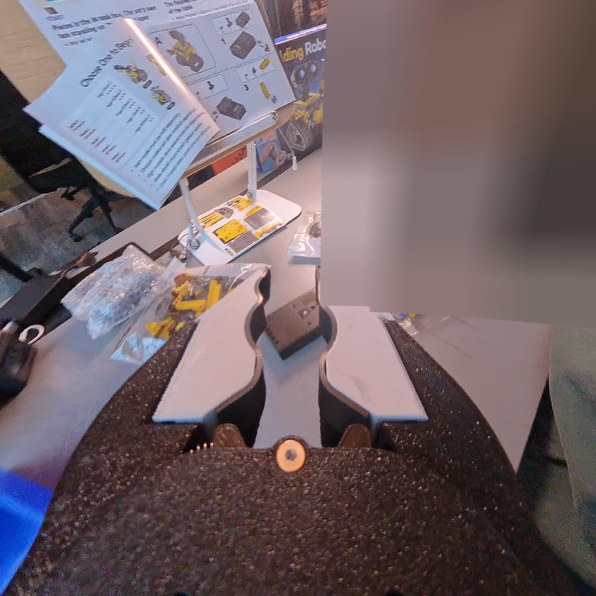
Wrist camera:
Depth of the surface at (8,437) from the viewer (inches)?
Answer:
Around 11.9 inches.
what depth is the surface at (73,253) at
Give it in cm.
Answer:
That's 189.8 centimeters.
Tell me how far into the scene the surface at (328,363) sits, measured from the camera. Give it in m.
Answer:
Roughly 0.078 meters.
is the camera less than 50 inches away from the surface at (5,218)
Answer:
no
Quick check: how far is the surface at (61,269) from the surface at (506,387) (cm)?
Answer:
My estimate is 74.8 centimeters.
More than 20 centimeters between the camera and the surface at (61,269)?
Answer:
yes
